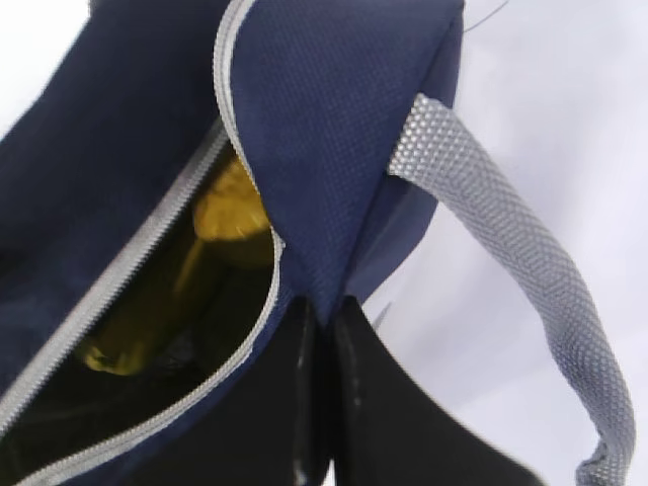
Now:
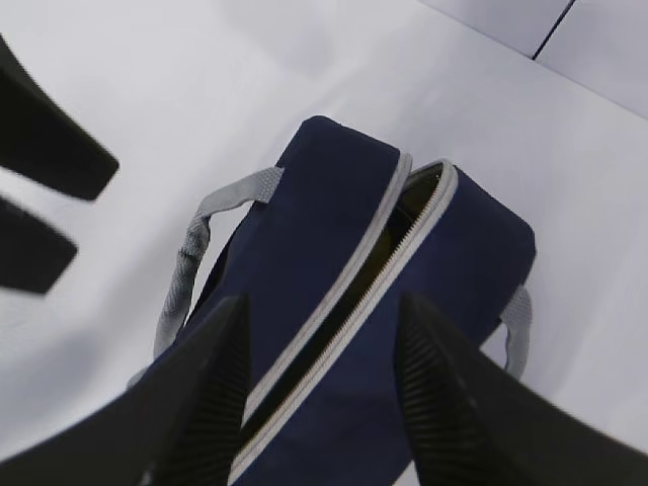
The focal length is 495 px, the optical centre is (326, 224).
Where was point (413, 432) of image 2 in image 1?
on the gripper
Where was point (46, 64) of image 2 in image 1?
out of view
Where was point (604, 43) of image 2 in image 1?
out of view
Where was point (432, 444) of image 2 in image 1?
on the gripper
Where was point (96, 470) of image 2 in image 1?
on the gripper
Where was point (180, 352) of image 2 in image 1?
on the gripper
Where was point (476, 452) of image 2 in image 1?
on the gripper
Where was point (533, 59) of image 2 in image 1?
out of view
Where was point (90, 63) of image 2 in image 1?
out of view
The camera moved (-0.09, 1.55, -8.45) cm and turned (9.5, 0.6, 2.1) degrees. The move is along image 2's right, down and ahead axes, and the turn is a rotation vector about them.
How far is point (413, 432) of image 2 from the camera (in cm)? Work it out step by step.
Match in image 1: it moves with the camera, so can't triangulate
Depth by eye ≈ 10.7 cm
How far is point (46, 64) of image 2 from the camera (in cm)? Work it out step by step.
Match in image 1: out of view, so can't triangulate
Depth by eye ≈ 50.1 cm
